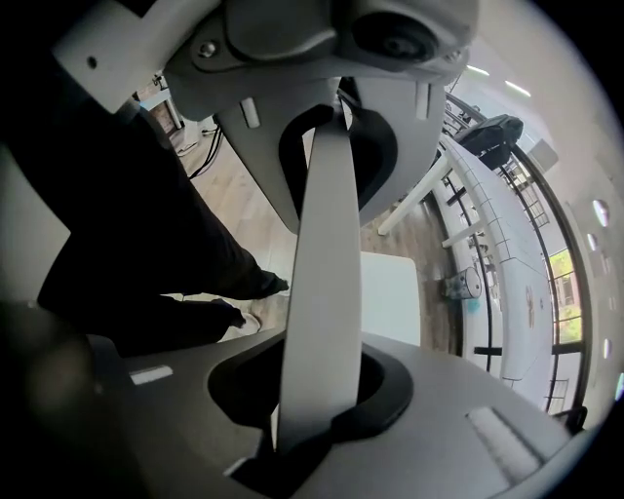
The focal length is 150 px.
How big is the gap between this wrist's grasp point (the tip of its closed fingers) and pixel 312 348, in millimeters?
73

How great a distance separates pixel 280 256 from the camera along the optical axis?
2.905ft

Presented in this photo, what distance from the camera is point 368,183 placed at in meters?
0.074

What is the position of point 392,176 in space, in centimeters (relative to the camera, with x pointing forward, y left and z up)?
(6.2, -3.9, 3.7)

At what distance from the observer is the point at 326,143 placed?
6.6 cm

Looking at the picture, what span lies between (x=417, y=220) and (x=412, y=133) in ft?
4.665

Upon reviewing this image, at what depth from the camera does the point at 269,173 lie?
0.228 ft

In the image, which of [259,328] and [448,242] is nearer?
[259,328]

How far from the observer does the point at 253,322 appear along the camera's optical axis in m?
0.713

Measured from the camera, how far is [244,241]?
0.898 metres

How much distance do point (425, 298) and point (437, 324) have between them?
0.223 metres

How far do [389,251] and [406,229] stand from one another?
290 mm

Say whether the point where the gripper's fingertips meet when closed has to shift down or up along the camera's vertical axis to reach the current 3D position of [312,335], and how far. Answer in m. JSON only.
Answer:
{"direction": "up", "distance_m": 0.029}

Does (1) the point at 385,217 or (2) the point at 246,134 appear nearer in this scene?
(2) the point at 246,134

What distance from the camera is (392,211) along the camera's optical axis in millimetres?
1130

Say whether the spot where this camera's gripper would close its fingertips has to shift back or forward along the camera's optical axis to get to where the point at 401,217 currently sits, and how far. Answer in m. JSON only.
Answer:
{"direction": "forward", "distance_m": 0.712}

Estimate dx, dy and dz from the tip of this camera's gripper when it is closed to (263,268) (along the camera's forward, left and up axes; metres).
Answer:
(0.747, 0.283, -0.041)

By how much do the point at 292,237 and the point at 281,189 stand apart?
87.0 centimetres

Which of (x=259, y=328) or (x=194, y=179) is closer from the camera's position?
(x=259, y=328)

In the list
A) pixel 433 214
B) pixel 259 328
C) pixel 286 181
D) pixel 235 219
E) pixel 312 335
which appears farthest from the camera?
pixel 433 214

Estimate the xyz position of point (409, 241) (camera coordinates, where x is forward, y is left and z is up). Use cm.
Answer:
(103.6, -77.2, 9.2)

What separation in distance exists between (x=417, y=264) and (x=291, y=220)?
120.0 centimetres

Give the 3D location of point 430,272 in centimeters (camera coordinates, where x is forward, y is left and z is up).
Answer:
(96.0, -92.0, -15.2)

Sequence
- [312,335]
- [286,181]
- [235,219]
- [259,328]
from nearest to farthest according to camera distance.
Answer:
[312,335]
[286,181]
[259,328]
[235,219]

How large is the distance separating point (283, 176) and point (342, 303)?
2.61 inches

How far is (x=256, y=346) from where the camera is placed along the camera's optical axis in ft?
0.223

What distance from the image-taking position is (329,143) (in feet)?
0.215
